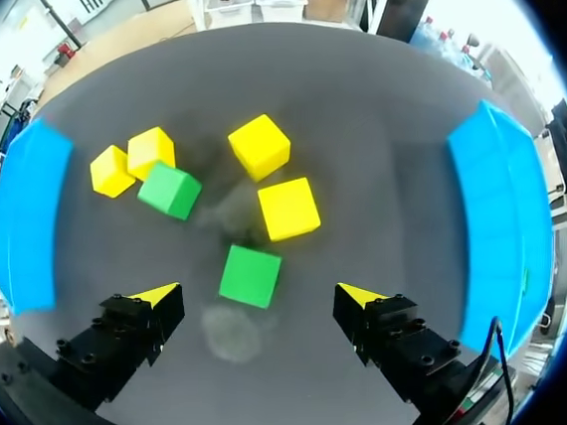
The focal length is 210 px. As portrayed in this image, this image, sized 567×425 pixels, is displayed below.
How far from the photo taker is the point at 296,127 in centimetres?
15.6

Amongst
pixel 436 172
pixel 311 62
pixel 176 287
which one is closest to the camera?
pixel 176 287

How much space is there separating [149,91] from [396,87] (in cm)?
26.4

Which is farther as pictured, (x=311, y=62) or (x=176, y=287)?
(x=311, y=62)

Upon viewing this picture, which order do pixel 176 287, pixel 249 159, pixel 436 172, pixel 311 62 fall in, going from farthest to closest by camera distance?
pixel 311 62
pixel 436 172
pixel 249 159
pixel 176 287

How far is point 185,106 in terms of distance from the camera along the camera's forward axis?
0.528ft

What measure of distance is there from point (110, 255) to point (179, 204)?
0.091m

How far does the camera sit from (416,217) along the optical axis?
0.144 metres

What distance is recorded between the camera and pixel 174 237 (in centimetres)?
13.8

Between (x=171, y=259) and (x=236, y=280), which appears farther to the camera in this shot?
(x=171, y=259)

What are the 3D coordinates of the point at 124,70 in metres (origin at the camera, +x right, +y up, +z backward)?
(-0.215, 0.201, -0.178)

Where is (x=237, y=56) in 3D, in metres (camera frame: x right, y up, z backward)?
(-0.046, 0.168, -0.175)

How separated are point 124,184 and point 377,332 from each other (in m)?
0.198

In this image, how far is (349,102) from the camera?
16.3 cm

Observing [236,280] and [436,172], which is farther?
[436,172]

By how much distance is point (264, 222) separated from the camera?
5.58 inches

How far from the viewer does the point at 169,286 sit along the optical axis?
0.092m

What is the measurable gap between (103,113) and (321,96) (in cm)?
25.0

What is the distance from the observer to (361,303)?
0.283ft

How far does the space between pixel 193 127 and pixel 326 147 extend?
0.111 m

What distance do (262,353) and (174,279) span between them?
0.271 ft

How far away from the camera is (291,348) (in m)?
0.125

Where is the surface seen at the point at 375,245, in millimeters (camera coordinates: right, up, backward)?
(66, -24, -139)
